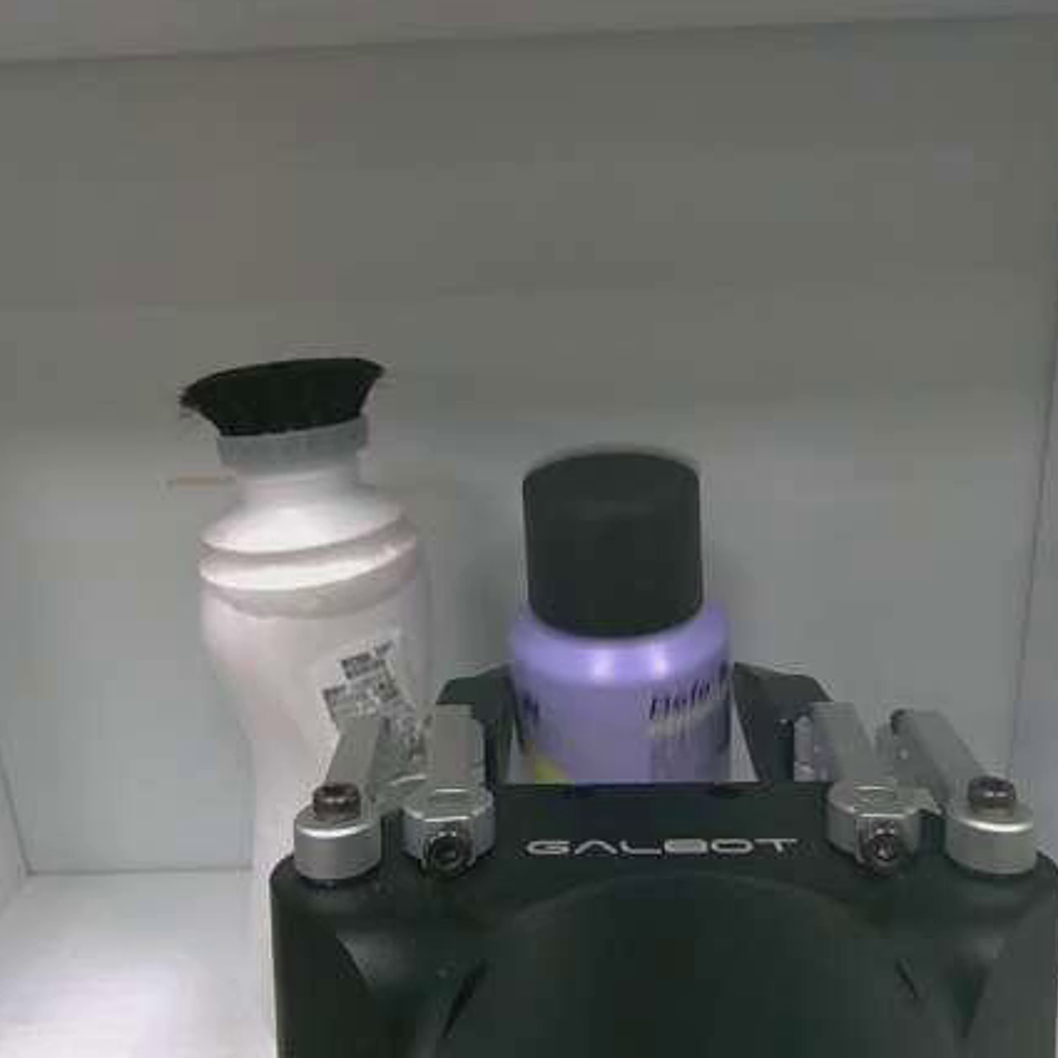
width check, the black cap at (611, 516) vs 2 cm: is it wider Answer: Yes.
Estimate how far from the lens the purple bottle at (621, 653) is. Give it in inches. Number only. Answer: 7.2
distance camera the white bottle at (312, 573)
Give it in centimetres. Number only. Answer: 16.7
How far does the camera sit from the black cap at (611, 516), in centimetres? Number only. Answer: 18.0
